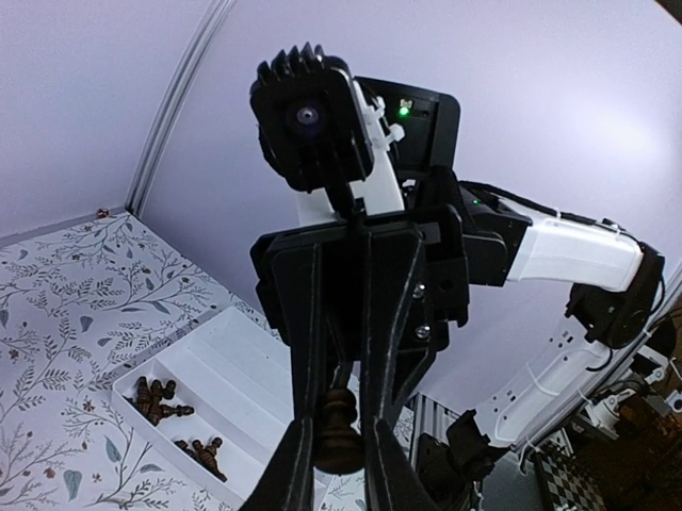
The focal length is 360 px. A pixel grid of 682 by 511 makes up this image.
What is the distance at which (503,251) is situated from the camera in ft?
0.741

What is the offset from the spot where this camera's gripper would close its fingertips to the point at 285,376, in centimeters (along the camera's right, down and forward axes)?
(-8.3, 14.6, 45.0)

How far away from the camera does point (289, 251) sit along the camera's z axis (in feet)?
0.489

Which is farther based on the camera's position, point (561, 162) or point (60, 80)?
point (561, 162)

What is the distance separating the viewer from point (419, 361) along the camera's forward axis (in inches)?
5.81

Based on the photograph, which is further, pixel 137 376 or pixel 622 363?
pixel 622 363

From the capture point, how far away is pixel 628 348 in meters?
0.523

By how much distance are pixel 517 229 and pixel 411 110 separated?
115 mm

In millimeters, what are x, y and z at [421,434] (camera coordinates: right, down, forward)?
(148, 326, 575)

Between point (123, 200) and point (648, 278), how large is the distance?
2.965 ft

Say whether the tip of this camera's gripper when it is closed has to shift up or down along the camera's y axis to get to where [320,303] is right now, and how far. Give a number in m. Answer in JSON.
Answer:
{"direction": "up", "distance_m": 0.033}

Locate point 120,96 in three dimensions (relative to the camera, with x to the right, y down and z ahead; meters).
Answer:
(-0.379, -0.269, 0.518)

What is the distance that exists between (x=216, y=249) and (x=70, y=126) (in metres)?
0.373

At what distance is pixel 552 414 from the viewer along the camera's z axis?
612 millimetres

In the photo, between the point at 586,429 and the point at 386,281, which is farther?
the point at 586,429

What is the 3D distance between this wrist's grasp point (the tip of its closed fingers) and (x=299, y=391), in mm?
17

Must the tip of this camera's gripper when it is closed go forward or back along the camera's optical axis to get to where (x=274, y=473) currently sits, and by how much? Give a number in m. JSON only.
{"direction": "back", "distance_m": 0.028}

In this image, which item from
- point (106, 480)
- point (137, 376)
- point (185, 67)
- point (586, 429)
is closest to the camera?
point (106, 480)

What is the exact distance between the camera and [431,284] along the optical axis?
16.7 centimetres

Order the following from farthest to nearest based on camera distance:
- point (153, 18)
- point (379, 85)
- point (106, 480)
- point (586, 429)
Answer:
point (586, 429) > point (153, 18) > point (106, 480) > point (379, 85)

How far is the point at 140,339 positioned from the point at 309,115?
45.1cm

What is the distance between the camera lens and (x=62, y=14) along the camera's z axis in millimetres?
313

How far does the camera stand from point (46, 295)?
390 millimetres

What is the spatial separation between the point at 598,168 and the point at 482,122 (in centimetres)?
22.6

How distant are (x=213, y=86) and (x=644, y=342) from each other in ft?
3.169

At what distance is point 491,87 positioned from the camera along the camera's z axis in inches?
20.48

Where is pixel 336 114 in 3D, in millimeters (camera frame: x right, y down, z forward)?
(-1, -46, 118)
